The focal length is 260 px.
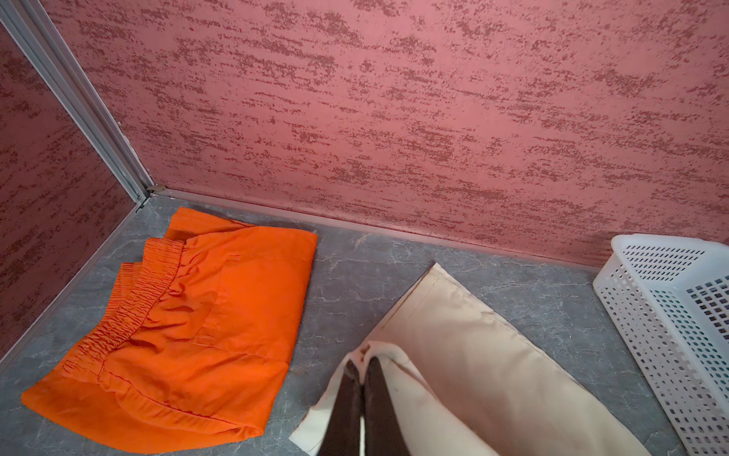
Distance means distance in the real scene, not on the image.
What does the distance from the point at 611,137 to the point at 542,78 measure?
14.4 cm

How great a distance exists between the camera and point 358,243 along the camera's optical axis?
509 mm

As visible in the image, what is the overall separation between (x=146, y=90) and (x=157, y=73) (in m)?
0.043

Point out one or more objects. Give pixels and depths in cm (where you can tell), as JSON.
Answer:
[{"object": "beige shorts", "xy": [473, 375], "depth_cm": 39.1}, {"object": "orange shorts", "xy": [198, 335], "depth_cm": 35.2}, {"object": "white perforated basket", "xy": [670, 315]}]

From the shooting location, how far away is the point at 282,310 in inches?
15.40

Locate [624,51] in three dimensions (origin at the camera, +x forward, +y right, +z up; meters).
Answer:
(0.284, 0.291, 0.181)

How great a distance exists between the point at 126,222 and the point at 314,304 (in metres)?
0.432

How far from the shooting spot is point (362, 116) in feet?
1.240

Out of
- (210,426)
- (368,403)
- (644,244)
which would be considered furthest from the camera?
(644,244)

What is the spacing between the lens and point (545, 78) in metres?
0.312

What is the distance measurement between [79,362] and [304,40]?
1.511ft

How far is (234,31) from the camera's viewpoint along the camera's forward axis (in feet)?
1.045

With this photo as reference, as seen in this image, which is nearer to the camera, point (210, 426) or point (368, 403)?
point (368, 403)

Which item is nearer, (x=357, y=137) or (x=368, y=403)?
(x=368, y=403)

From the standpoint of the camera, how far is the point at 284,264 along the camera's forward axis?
42.2cm

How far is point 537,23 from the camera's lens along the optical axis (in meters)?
0.275

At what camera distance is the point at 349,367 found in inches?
3.46

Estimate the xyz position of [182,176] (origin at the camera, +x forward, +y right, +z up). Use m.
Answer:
(0.526, -0.369, 0.095)
